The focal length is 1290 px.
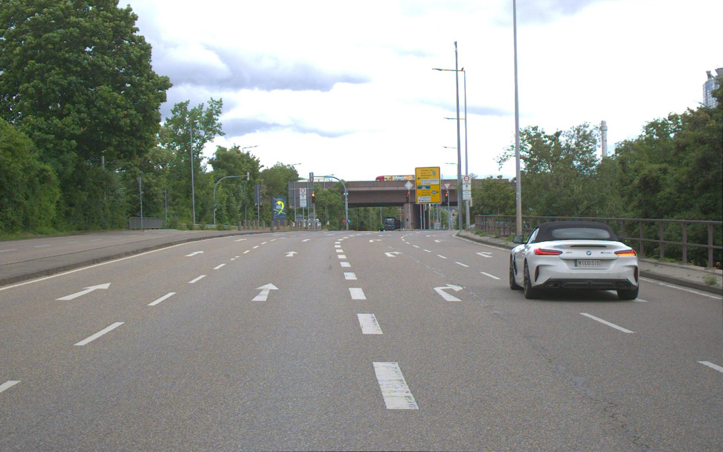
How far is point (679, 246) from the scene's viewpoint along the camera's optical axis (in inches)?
1252

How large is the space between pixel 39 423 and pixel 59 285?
1672 centimetres

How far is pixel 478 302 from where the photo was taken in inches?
846

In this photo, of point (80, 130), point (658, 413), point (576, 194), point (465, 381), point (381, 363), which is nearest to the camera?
point (658, 413)

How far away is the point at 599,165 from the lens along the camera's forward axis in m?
55.8

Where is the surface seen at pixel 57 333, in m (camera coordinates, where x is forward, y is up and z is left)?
(16.08, -1.38, 3.76)

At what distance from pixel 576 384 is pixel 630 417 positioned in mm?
1858

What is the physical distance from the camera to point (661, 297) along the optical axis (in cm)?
2292

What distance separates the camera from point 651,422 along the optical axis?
9446 millimetres

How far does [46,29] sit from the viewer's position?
77.2 metres

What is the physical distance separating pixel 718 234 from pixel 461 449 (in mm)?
24108

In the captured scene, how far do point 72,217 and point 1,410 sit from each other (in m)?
69.6

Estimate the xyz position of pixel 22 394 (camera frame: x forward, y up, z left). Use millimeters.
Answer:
(10780, -1433, 2812)

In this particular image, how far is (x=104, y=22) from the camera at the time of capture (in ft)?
251

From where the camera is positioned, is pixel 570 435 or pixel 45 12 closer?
pixel 570 435

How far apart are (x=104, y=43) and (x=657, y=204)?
4801 cm

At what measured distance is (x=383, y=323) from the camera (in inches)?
686

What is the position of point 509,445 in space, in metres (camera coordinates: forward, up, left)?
(8.52, -1.47, -0.99)

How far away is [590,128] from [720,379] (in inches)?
1825

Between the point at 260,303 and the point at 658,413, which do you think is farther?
the point at 260,303

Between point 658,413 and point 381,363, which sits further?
point 381,363

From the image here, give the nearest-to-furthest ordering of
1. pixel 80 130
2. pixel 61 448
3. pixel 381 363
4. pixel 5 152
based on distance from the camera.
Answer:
1. pixel 61 448
2. pixel 381 363
3. pixel 5 152
4. pixel 80 130

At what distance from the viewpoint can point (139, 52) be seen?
258 feet
